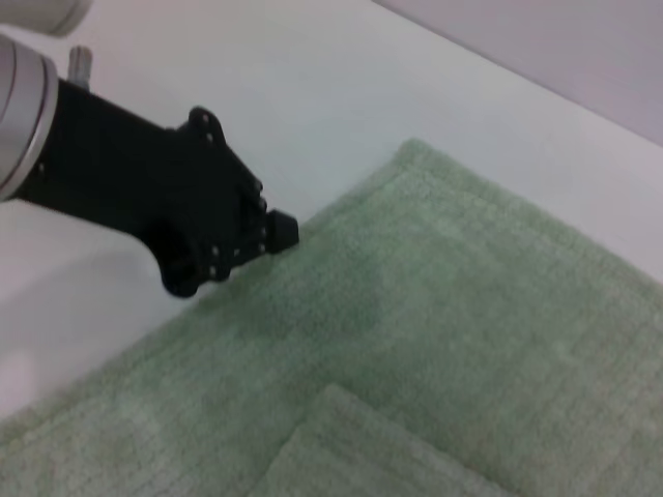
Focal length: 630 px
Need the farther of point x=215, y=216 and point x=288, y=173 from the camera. point x=288, y=173
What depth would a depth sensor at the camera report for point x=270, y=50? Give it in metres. 0.512 meters
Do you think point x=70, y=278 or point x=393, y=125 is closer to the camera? point x=70, y=278
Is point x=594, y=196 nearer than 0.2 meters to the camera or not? no
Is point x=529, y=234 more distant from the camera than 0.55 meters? no
